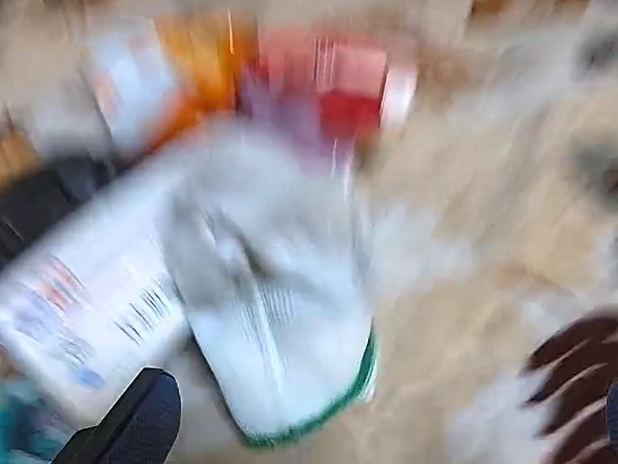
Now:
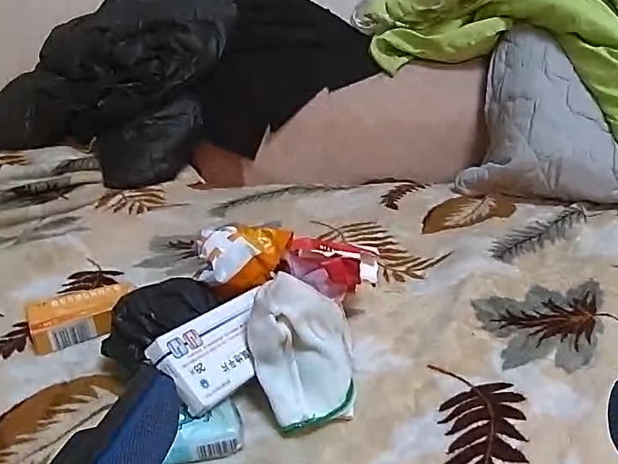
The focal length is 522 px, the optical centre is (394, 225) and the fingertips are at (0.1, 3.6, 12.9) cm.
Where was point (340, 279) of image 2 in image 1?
[346, 118]
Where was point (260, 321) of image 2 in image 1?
[186, 238]
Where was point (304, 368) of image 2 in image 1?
[279, 316]
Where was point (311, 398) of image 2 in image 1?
[295, 377]
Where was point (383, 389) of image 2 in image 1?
[426, 327]
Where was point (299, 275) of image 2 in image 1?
[266, 122]
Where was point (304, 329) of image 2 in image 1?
[272, 246]
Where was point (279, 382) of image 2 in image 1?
[234, 346]
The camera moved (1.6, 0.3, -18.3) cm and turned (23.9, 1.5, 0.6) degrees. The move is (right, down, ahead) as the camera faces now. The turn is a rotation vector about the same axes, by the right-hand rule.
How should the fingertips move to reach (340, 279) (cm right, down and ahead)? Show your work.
Match in image 1: (346, 118)
Lens distortion: small
With the camera's turn undone = (346, 118) rotated by (-23.9, -1.5, -0.6) degrees = (332, 340)
Shift in y = 340 - 279 = 61 px
Pixels from centre = 340 - 225 = 115 px
Depth = (focal length * move down - pixels from centre * move ahead) / shift = (522 * 0.3 - 115 * (-18.3)) / 61 = (156.6 - (-2104.5)) / 61 = 2261.1 / 61 = 37.1 cm
Right of the camera = (x - centre x) * depth / focal length = (340 - 394) * 37.1 / 522 = -3.8 cm
Down from the camera = (y - centre y) * depth / focal length = (279 - 225) * 37.1 / 522 = 3.8 cm
Offset = (right, down, depth) - fingertips = (-3.8, 3.8, 37.1) - (0.1, 3.6, 12.9) = (-3.9, 0.2, 24.2) cm
Between the fingers? no
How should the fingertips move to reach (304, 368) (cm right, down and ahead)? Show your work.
Match in image 1: (279, 316)
Lens distortion: small
With the camera's turn undone = (279, 316) rotated by (-23.9, -1.5, -0.6) degrees = (244, 578)
Shift in y = 578 - 368 = 210 px
Pixels from centre = 578 - 225 = 353 px
Depth = (focal length * move down - pixels from centre * move ahead) / shift = (522 * 0.3 - 353 * (-18.3)) / 210 = (156.6 - (-6459.9)) / 210 = 6616.5 / 210 = 31.5 cm
Right of the camera: about -5.7 cm
Down from the camera: about 9.0 cm
Offset = (right, down, depth) - fingertips = (-5.7, 9.0, 31.5) - (0.1, 3.6, 12.9) = (-5.8, 5.4, 18.6) cm
Between the fingers? no
